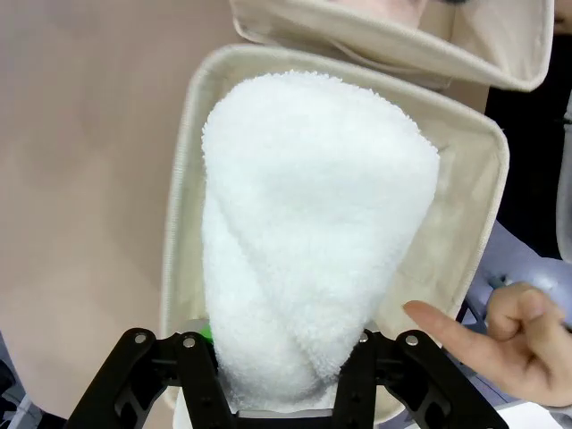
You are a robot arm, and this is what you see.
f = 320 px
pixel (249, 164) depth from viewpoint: 3.3 in
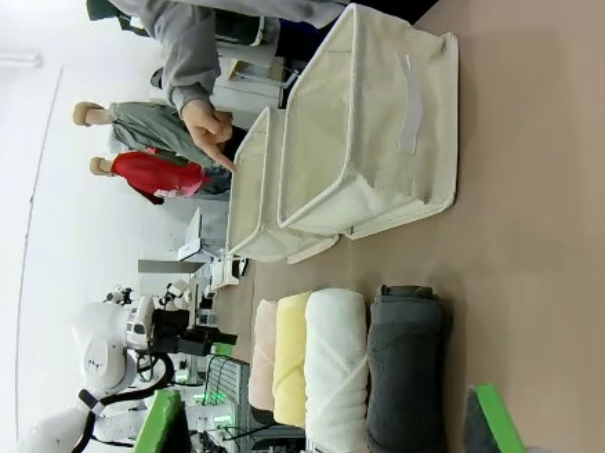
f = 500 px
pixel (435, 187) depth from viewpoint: 20.6 in
